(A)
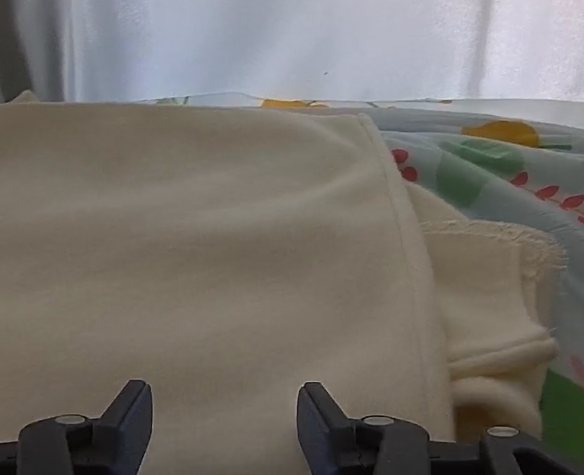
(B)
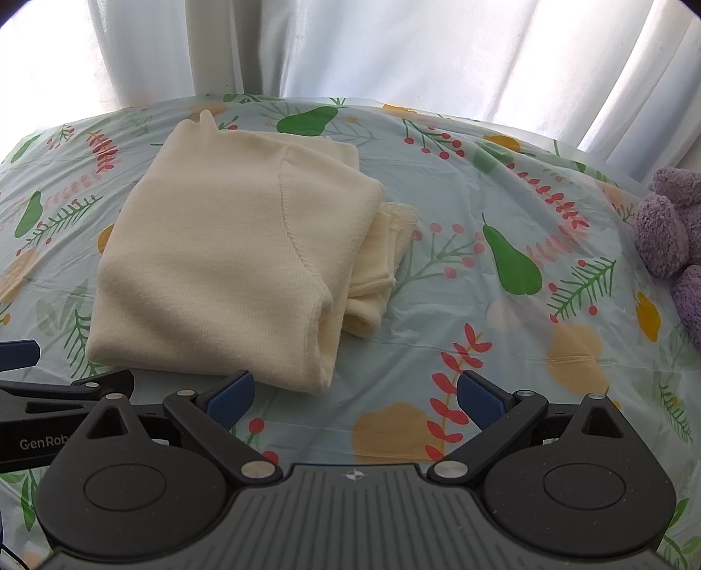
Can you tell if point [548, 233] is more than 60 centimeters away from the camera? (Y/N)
N.

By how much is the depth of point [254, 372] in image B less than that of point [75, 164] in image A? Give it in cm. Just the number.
14.7

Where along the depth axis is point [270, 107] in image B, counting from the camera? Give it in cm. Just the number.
37.7

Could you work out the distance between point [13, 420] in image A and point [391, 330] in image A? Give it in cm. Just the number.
13.9

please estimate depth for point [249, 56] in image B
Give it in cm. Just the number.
36.9

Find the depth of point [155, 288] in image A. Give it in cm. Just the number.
23.0

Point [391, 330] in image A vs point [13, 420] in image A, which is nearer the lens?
point [13, 420] in image A

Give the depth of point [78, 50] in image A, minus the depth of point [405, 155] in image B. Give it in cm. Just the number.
6.8

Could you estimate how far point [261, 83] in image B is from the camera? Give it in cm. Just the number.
41.5

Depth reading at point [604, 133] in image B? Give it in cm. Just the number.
40.7

